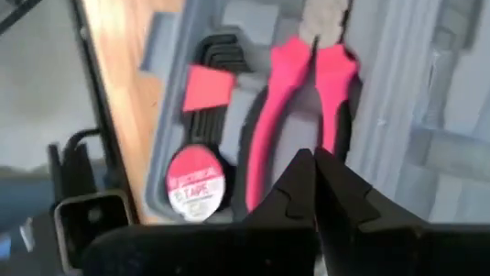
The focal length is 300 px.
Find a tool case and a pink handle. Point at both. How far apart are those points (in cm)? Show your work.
Tool case: pixel (463, 167), depth ≈ 12.8 cm
Pink handle: pixel (335, 64), depth ≈ 14.3 cm
Difference across the image ≈ 7.2 cm
Depth difference = 14.3 − 12.8 = 1.5 cm
Straight-line distance = √(difference across the image² + depth difference²) = √(7.2² + 1.5²) = 7.4 cm
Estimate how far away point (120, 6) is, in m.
0.228
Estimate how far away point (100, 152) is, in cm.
22.0
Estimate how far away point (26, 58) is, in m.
1.385
